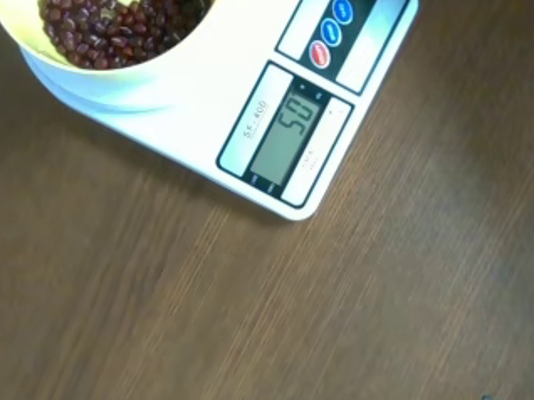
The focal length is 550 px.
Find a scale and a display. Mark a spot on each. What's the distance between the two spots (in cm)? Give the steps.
Scale: pixel (279, 74), depth: about 30.7 cm
Display: pixel (286, 133), depth: about 30.6 cm
Offset in the image plane: about 3.3 cm
Depth offset = 30.7 - 30.6 = 0.1 cm
Total distance = sqrt(offset in the image plane^2 + depth offset^2) = sqrt(3.3^2 + 0.1^2) = 3.3 cm
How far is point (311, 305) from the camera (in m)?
0.316
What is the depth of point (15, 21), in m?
0.270
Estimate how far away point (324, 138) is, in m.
0.307
